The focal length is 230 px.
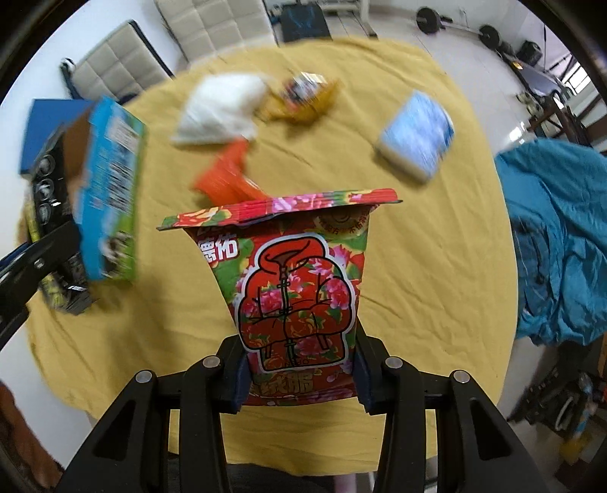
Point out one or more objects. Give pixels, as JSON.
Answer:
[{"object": "teal blanket", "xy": [557, 235]}, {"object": "orange packet", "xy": [228, 178]}, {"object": "brownish yellow snack bag", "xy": [307, 99]}, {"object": "light blue tissue pack", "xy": [417, 133]}, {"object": "yellow tablecloth", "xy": [417, 264]}]

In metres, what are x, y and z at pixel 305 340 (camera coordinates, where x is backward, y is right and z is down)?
(-0.108, 0.000, 0.042)

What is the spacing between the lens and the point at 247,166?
222mm

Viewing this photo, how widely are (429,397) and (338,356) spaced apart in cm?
5.1

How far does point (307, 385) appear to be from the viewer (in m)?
0.11

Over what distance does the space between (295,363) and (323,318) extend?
0.03m

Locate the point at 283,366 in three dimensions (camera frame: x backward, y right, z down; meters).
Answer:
(-0.108, -0.011, 0.057)

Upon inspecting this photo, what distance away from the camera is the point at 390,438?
47 millimetres

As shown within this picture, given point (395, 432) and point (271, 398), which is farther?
point (271, 398)

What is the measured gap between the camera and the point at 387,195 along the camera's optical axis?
0.09 meters

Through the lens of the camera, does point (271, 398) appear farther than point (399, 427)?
Yes

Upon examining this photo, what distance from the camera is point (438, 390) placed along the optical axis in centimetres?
6.9

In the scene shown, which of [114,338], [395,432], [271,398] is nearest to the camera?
[395,432]

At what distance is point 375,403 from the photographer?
0.221 ft

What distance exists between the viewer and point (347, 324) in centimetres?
10.6

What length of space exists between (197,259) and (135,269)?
0.314 ft

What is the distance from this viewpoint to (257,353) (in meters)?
0.10

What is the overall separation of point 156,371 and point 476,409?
0.30 metres
